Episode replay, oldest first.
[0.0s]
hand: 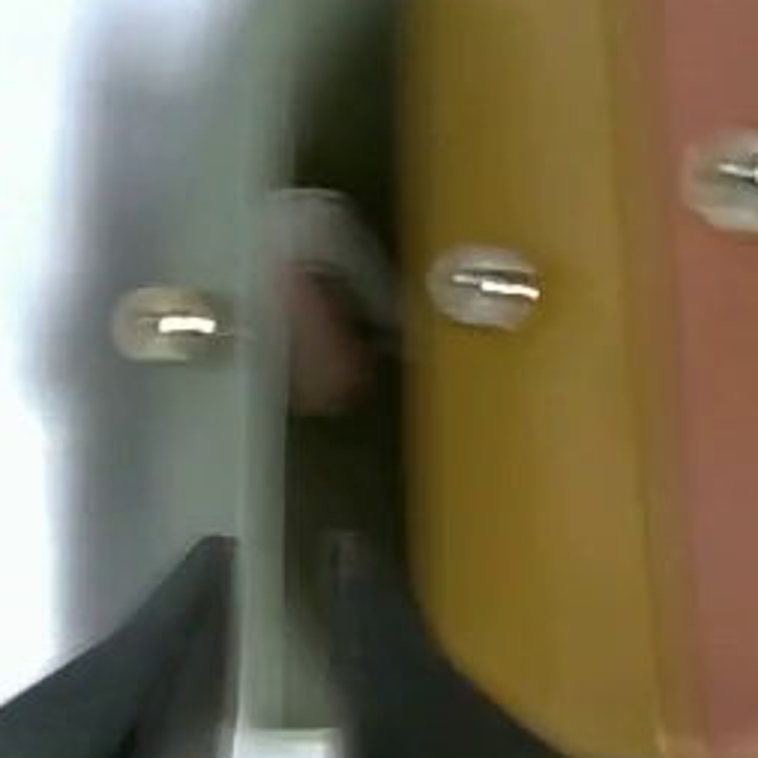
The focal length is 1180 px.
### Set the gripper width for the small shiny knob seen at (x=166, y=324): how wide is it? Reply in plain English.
Close to 0.021 meters.

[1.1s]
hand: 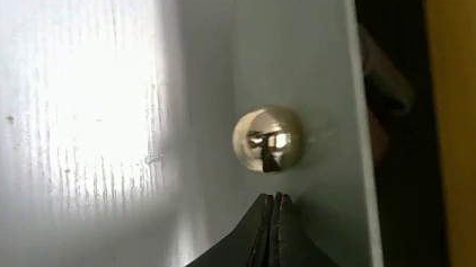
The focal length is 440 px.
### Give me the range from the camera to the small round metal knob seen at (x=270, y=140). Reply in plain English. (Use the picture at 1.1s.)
0.132 meters from the camera.

